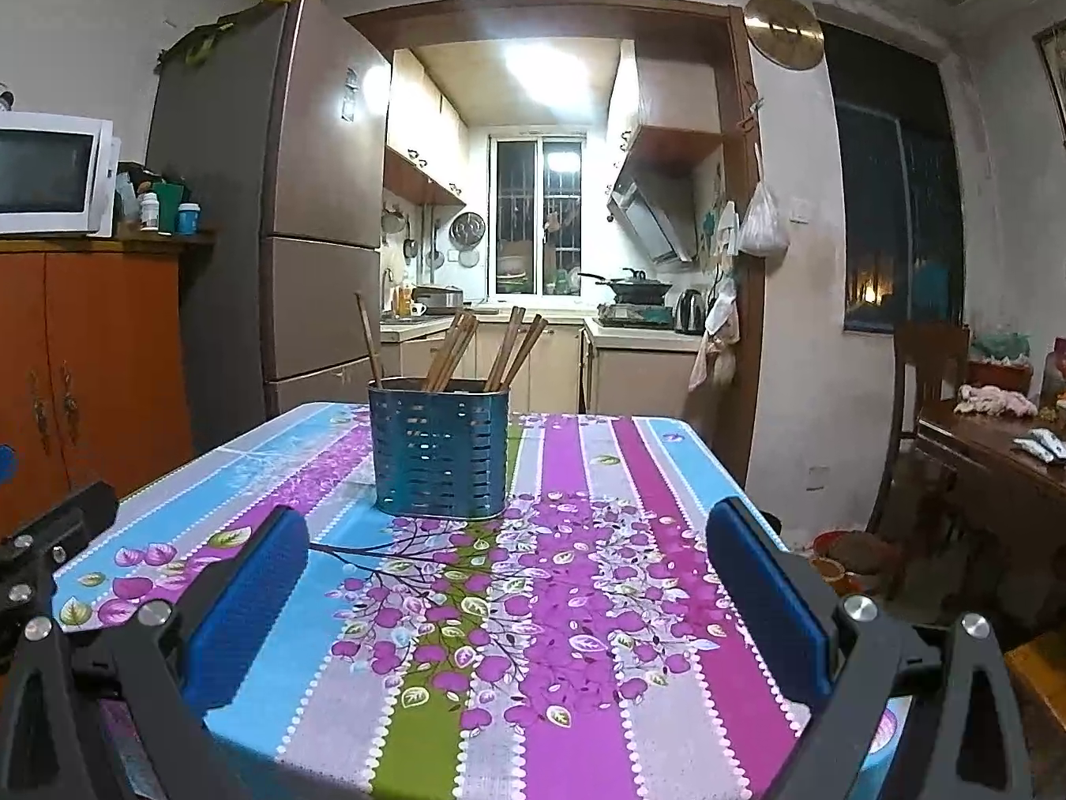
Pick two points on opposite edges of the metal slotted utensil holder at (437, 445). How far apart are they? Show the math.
Actual size ~ 14.2 cm
Edges: (373, 446), (505, 451)
Size in pixels = sqrt((505 - 373)**2 + (451 - 446)**2) = 132 px
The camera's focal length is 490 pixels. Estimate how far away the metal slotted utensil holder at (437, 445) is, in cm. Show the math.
Distance = focal length * actual size / size in pixels = 490 * 14.2 / 132 = 52.7 cm
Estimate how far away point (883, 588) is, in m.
1.205
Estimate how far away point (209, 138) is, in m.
1.025
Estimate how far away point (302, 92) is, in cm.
100.1
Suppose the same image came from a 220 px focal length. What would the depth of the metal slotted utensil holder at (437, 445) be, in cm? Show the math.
Distance = focal length * actual size / size in pixels = 220 * 14.2 / 132 = 23.7 cm
